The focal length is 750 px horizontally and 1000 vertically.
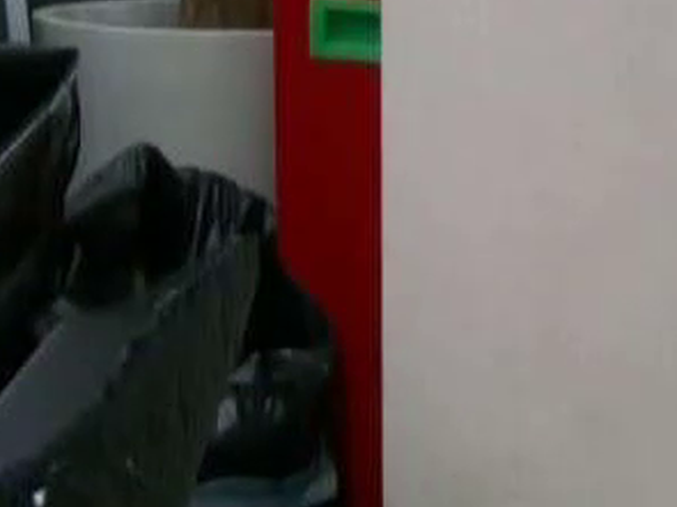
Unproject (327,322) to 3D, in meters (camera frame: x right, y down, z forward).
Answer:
(-0.007, 0.046, 0.677)

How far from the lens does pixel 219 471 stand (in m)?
0.56

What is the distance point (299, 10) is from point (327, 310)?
197 mm

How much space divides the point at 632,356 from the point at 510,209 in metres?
0.10

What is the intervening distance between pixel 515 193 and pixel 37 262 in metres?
0.29

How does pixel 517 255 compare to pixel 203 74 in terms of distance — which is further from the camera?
pixel 203 74

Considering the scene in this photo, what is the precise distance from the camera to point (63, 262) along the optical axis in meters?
0.58

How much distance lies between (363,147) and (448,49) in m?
0.20

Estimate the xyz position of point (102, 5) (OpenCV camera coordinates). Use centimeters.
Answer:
(-28.7, -23.2, 100.6)

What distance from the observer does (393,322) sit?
0.49 m

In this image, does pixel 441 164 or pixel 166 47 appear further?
pixel 166 47

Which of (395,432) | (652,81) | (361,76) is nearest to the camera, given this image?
(652,81)

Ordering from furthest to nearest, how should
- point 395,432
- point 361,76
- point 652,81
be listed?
point 361,76
point 395,432
point 652,81

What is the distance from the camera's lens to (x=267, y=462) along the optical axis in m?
0.59

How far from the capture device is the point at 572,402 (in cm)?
44.0

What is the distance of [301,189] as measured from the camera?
671mm

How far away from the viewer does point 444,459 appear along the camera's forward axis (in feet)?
1.61

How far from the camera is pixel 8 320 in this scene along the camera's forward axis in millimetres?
469

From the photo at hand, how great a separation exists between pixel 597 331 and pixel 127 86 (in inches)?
19.98

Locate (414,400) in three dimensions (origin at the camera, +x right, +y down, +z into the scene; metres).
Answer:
(0.052, 0.073, 0.494)

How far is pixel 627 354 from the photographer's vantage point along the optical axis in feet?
1.37

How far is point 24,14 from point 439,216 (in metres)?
0.75
